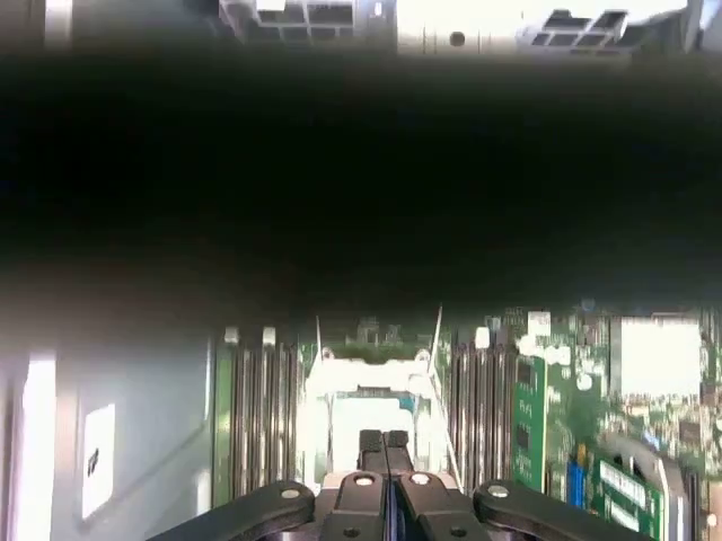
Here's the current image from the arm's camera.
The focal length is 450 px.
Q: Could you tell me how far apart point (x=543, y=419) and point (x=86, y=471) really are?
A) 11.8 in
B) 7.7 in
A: B
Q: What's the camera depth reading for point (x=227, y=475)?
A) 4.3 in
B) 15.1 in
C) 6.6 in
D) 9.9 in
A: D
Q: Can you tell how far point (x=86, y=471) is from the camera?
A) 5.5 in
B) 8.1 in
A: A
